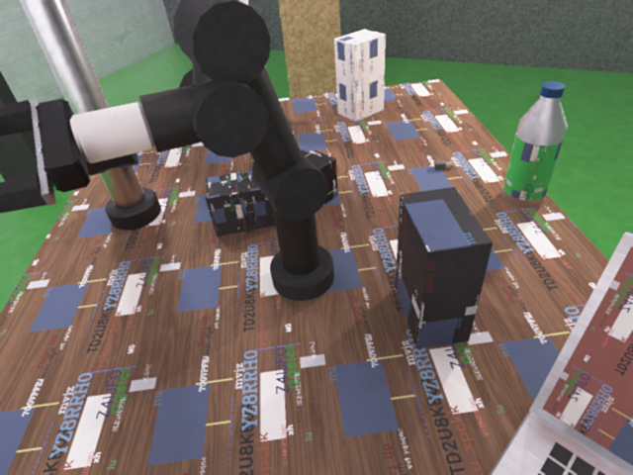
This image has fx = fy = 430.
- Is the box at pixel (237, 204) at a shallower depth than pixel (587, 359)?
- No.
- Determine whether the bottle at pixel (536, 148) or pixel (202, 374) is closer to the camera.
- Pixel (202, 374) is nearer.
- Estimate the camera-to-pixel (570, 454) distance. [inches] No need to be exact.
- Its depth is about 16 inches.
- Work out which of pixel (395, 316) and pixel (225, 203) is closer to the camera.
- Pixel (395, 316) is closer.
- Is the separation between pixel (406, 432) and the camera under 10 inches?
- No.
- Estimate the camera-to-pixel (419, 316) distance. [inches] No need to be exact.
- Close to 19 inches.
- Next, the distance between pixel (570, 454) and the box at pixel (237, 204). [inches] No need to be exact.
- Approximately 21 inches.
